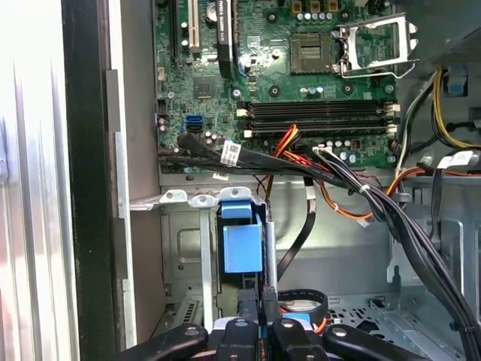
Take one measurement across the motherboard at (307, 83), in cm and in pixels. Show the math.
Physical size ≈ 24.2 cm
Endpoints: (157, 83), (394, 83)
Apparent size = 394 - 157 = 237 px
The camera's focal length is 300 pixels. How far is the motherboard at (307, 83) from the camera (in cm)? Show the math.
Distance from the camera = focal length · physical size / apparent size = 300 · 24.2 / 237 = 30.6 cm
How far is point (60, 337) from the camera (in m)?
0.33
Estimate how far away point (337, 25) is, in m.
0.30
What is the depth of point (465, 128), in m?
0.32
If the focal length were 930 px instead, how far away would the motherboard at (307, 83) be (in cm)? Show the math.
Distance from the camera = focal length · physical size / apparent size = 930 · 24.2 / 237 = 95.0 cm
